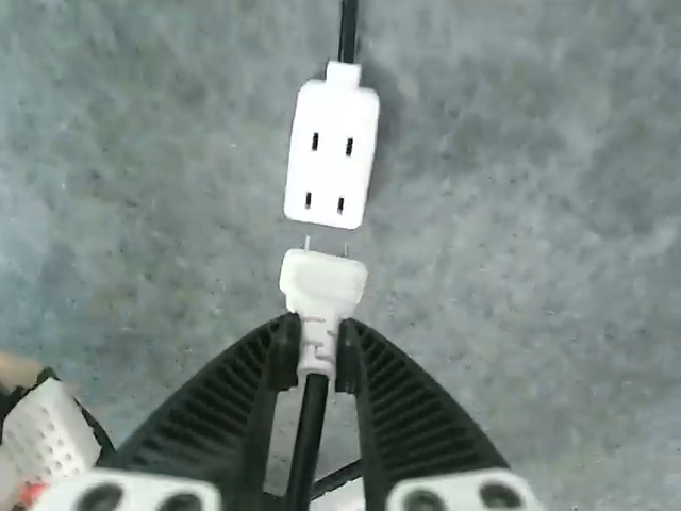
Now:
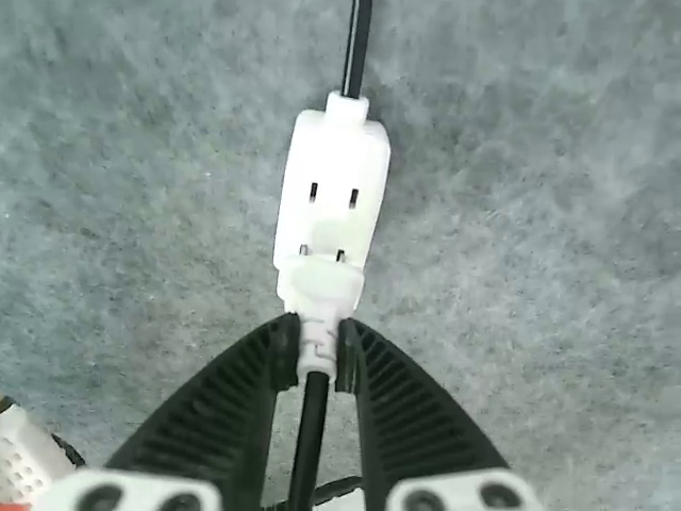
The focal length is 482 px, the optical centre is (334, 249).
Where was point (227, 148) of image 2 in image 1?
[249, 121]
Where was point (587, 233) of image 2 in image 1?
[565, 191]
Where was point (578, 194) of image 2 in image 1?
[552, 153]
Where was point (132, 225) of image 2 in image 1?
[168, 194]
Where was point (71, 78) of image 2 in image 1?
[125, 63]
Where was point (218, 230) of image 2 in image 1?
[243, 198]
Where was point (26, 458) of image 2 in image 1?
[59, 429]
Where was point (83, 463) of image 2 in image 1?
[109, 444]
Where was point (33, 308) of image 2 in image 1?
[77, 276]
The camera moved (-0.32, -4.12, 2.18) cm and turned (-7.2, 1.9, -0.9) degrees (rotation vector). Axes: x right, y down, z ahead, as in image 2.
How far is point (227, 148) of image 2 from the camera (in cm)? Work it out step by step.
Match in image 1: (249, 121)
Lens distortion: small
With the camera's turn undone = (249, 121) rotated by (7.2, -1.9, 0.9) degrees = (231, 51)
Parallax in y = 51 - 148 = -97 px
Pixels from centre = 51 - 249 = -198 px
Depth = (focal length * move down - pixels from centre * move ahead) / parallax = (482 * (-4.12) - (-198) * 2.18) / (-97) = (-1985.84 - (-431.64)) / (-97) = -1554.2 / (-97) = 16.0 cm
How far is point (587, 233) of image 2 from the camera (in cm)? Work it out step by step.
Match in image 1: (565, 191)
Lens distortion: small
With the camera's turn undone = (565, 191) rotated by (7.2, -1.9, 0.9) degrees = (552, 133)
Parallax in y = 133 - 233 = -100 px
Pixels from centre = 133 - 249 = -116 px
Depth = (focal length * move down - pixels from centre * move ahead) / parallax = (482 * (-4.12) - (-116) * 2.18) / (-100) = (-1985.84 - (-252.88)) / (-100) = -1732.96 / (-100) = 17.3 cm
